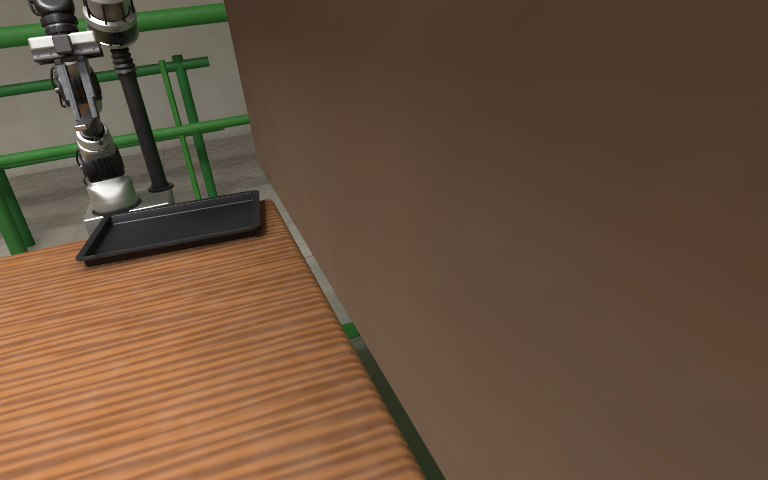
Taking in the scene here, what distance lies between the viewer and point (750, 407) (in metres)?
0.174

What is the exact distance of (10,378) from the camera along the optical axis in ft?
3.106

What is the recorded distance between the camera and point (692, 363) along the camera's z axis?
19.3cm

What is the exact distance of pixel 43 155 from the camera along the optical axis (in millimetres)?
3428

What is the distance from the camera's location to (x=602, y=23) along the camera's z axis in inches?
7.65

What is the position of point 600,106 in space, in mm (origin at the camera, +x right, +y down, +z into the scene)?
(82, -51, 205)

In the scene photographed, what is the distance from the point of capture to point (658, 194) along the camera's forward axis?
189 millimetres

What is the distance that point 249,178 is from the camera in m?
4.740

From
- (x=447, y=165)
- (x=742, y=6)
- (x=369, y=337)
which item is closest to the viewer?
(x=742, y=6)

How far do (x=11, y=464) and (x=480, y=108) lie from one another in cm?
83.8

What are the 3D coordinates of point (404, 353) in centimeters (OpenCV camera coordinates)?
(2.1, 11.8, 56.3)

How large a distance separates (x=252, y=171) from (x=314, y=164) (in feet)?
14.160

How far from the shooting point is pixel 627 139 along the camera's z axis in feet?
0.645

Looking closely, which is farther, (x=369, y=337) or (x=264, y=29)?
(x=264, y=29)

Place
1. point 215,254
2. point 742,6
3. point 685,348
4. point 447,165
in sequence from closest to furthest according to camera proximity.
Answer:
1. point 742,6
2. point 685,348
3. point 447,165
4. point 215,254

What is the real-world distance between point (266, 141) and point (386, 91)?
913mm

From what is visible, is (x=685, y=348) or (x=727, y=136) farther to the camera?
(x=685, y=348)

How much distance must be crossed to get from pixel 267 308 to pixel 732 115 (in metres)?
0.985

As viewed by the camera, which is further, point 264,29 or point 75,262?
point 75,262

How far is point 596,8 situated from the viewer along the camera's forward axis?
19.5 cm

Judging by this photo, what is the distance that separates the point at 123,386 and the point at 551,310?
0.832 meters

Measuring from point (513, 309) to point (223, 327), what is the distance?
81.5 cm

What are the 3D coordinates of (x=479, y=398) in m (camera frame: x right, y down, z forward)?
(0.070, 0.116, 0.395)
